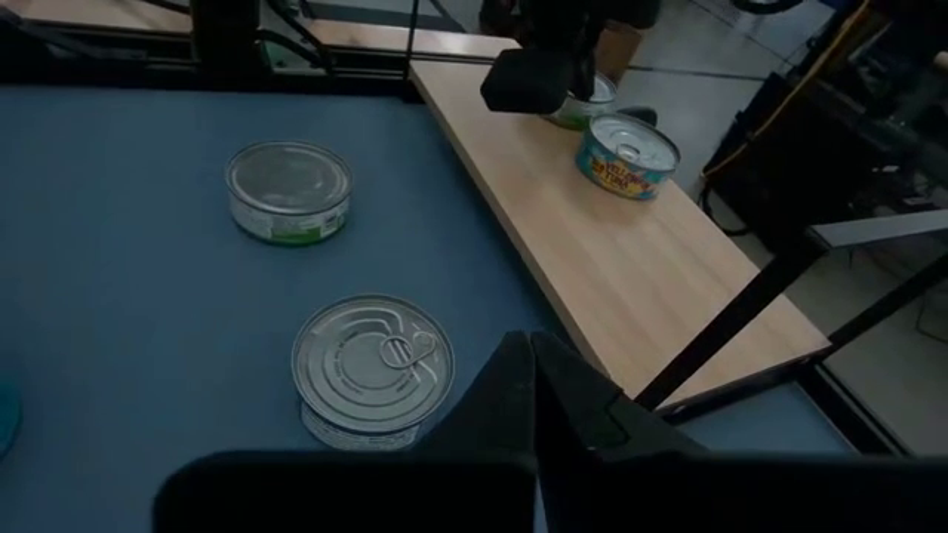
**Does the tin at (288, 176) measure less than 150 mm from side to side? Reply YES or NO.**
YES.

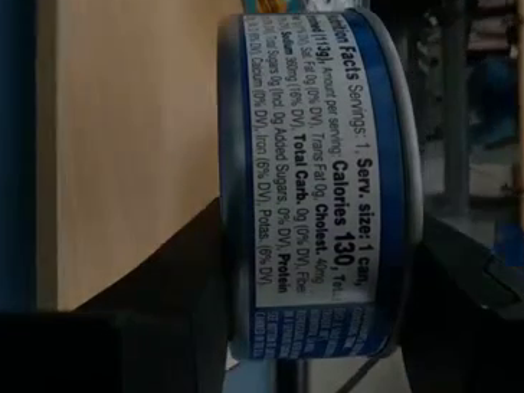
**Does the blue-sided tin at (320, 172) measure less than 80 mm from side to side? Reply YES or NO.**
YES.

